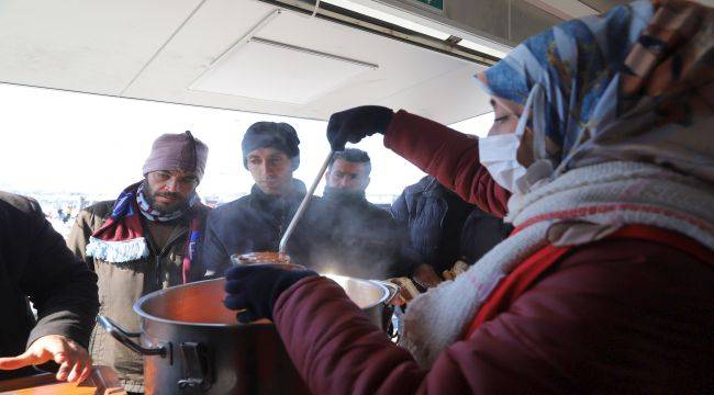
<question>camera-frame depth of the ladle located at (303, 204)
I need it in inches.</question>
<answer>The depth is 46.4 inches.</answer>
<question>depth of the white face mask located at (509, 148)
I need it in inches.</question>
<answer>The depth is 34.8 inches.</answer>
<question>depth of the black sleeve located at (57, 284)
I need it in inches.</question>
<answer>The depth is 58.0 inches.</answer>
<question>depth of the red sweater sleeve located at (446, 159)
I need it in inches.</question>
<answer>The depth is 51.2 inches.</answer>
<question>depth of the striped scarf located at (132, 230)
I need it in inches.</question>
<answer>The depth is 77.8 inches.</answer>
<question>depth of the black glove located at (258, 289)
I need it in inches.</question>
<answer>The depth is 33.8 inches.</answer>
